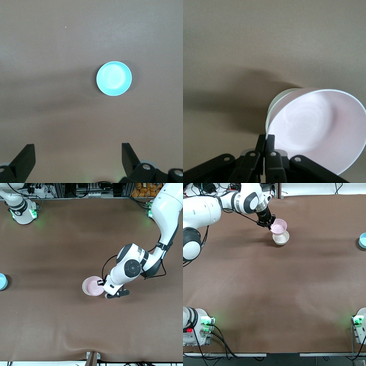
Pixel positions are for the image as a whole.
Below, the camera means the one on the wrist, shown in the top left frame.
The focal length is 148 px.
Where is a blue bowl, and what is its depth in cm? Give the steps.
Position in the image: (114, 78)
Endpoints: (96, 78), (132, 78)
Size in pixels = 132 - 96 = 36 px
Physical size ≈ 12.3 cm
Depth = focal length * physical size / size in pixels = 148 * 12.3 / 36 = 50.6 cm
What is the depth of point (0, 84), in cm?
56.7
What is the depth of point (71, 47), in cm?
51.9
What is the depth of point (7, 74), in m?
0.556
